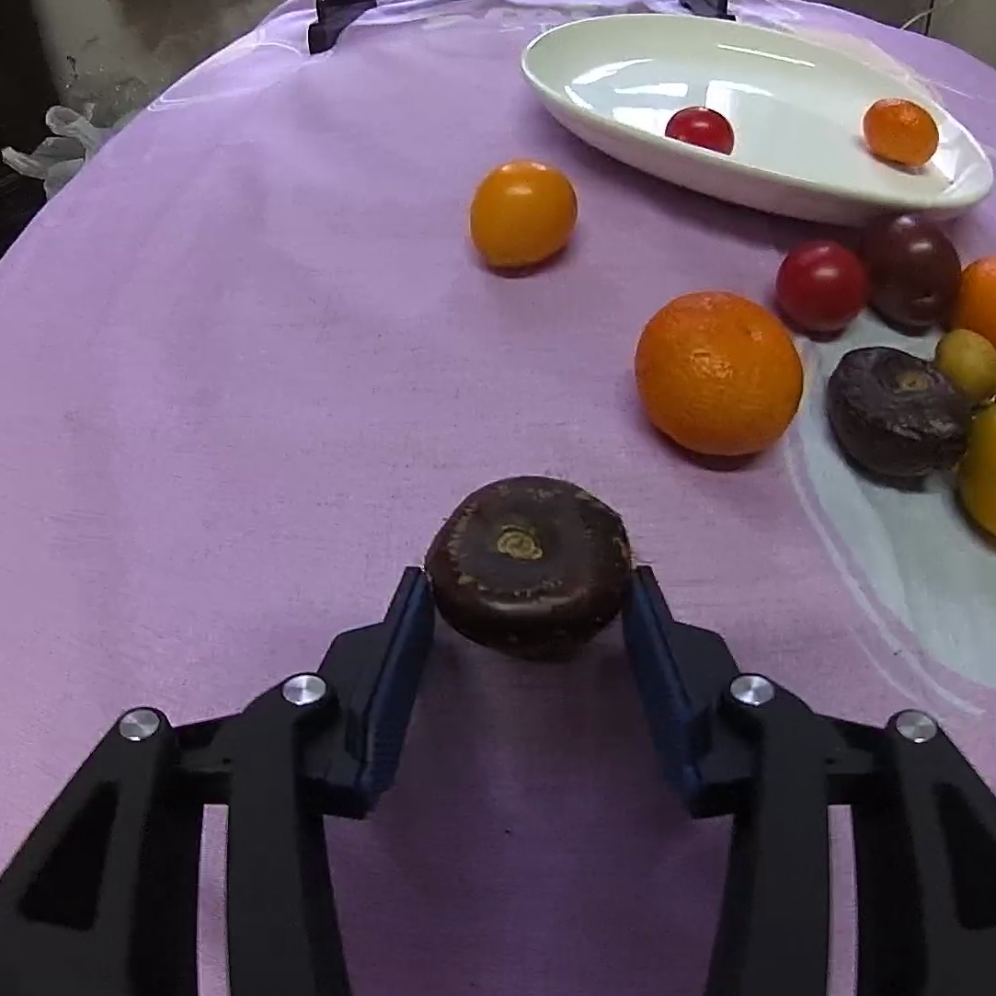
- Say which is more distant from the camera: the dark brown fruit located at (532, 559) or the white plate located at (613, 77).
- The white plate.
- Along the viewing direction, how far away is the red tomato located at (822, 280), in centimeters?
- 15.5cm.
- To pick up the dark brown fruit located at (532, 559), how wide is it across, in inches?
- 1.6in.
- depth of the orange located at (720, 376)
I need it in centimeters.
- 12.3cm.
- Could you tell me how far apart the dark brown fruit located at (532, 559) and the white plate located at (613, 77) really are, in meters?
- 0.288m.
